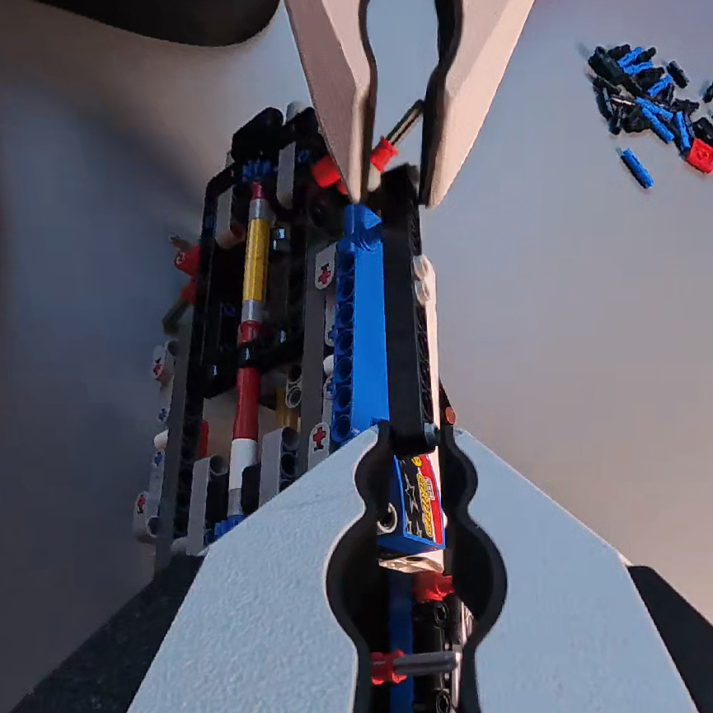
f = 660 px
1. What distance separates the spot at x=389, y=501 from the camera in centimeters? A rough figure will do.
14 centimetres
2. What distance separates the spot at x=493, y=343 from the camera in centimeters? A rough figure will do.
31 centimetres
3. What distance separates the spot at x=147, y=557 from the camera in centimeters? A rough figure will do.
24 centimetres
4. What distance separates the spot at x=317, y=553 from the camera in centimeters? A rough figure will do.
9 centimetres
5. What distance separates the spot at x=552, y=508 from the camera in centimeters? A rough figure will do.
10 centimetres
